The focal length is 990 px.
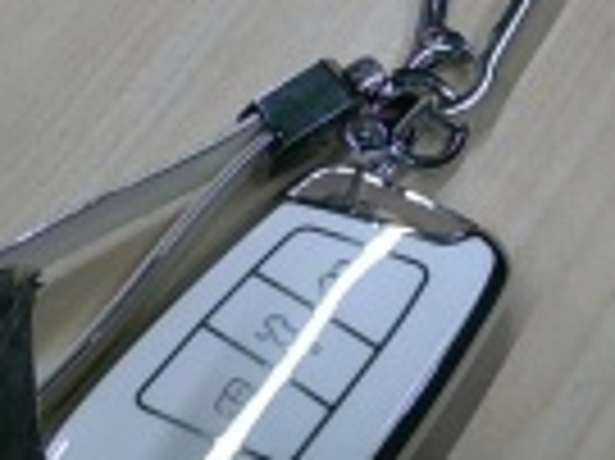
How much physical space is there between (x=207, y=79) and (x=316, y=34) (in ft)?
0.068

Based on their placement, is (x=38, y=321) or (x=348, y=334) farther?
(x=38, y=321)

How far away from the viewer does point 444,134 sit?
0.161m

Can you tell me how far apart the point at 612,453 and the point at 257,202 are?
0.065m

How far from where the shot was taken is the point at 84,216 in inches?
5.75

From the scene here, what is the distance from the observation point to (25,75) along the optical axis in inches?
6.79

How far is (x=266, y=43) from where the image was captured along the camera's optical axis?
17.3 centimetres

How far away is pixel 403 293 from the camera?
13.4cm

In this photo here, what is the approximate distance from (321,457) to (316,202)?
3.9cm

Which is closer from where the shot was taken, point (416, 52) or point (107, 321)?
point (107, 321)

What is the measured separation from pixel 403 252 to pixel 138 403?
41 millimetres

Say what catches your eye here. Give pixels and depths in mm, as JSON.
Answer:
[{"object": "white car key fob", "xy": [280, 398], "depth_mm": 127}]

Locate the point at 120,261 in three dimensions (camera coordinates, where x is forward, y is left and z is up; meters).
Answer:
(0.156, 0.030, -0.005)

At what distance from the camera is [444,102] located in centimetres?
16.0

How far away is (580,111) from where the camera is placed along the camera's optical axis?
0.537 feet

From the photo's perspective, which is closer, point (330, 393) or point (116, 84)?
point (330, 393)

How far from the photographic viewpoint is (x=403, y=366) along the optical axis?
0.423 ft

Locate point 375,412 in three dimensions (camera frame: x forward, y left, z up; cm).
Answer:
(12.6, -0.9, -2.3)
